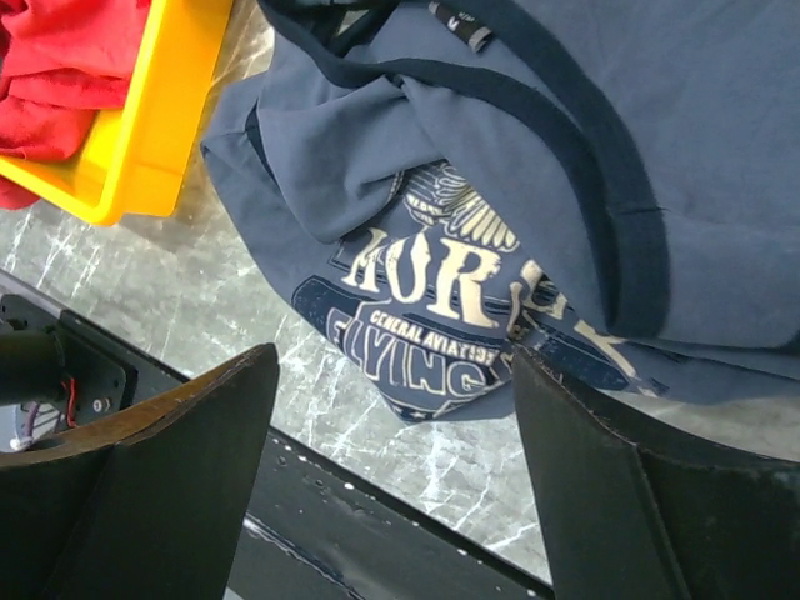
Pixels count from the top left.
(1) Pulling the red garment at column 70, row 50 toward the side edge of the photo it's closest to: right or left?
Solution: left
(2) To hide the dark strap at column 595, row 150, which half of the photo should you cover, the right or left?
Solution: right
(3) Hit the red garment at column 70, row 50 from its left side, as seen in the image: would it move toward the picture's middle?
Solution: yes
